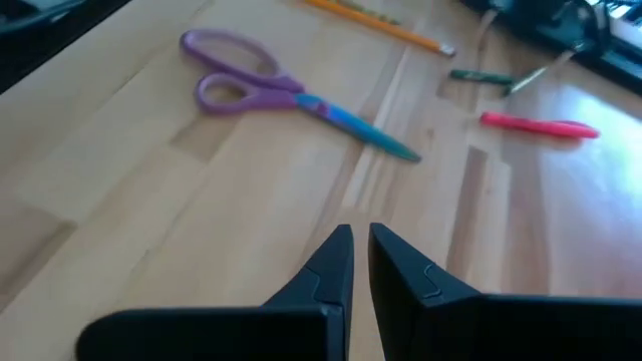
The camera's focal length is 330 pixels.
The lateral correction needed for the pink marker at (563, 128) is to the right.
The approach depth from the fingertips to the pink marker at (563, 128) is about 0.234 m.
